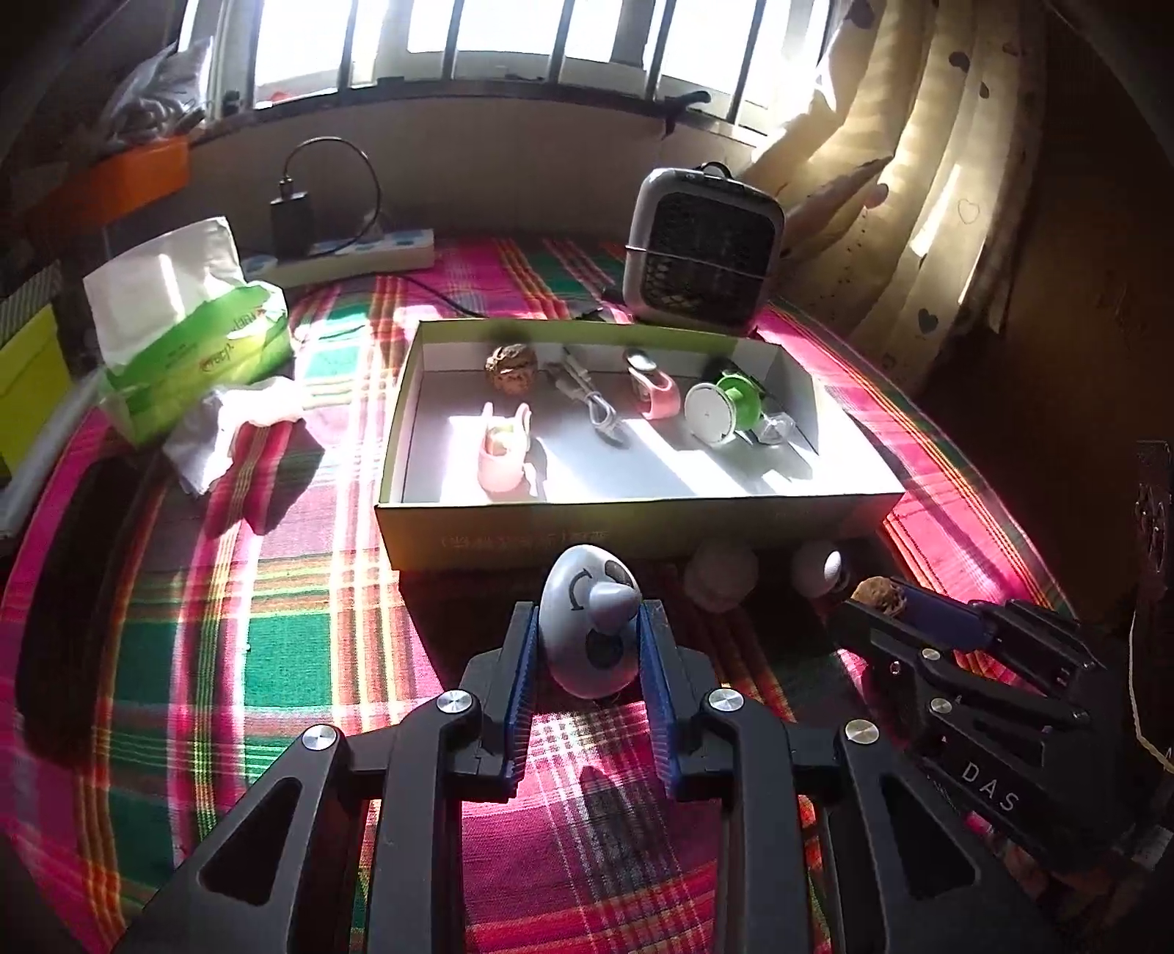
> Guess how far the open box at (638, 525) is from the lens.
6.4 in
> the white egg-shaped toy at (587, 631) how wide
0.9 in
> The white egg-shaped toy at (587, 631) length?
1.7 in
